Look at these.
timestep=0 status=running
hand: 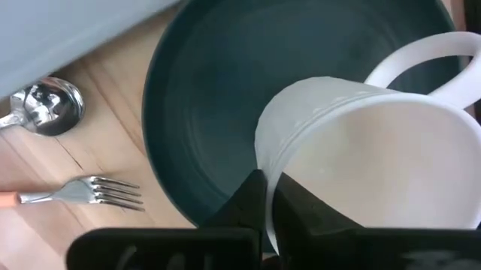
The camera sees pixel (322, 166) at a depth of 152 millimetres.
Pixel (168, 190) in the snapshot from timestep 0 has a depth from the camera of 158 millimetres.
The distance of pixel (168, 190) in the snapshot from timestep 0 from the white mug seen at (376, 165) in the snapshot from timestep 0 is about 128 millimetres.
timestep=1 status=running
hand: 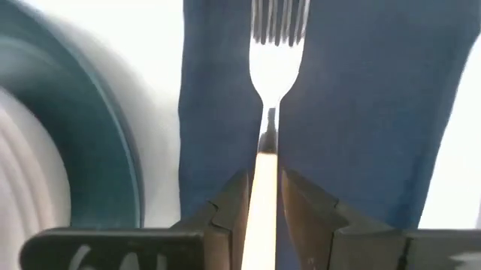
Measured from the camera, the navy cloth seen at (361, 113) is 114 millimetres away.
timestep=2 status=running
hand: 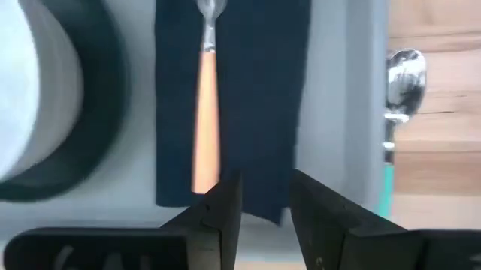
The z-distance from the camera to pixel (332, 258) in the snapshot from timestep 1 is 60 millimetres.
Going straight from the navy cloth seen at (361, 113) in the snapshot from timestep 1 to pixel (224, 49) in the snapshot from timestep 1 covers 72 millimetres.
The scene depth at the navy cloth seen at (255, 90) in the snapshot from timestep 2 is 190 millimetres.
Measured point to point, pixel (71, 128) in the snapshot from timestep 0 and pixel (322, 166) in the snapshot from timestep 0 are 167 millimetres apart.
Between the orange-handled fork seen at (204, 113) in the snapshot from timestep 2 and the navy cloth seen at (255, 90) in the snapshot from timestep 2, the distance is 44 millimetres.
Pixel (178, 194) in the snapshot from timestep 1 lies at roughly 139 millimetres from the camera.
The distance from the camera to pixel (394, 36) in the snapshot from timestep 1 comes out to 107 millimetres.
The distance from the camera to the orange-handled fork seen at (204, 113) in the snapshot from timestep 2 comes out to 192 millimetres.
